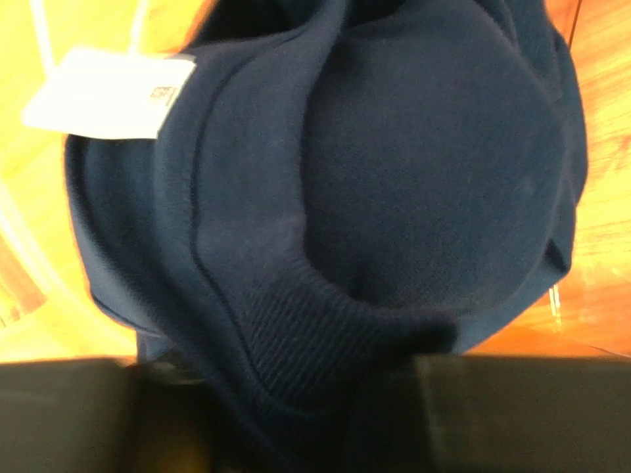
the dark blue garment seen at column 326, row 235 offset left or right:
0.006 m right
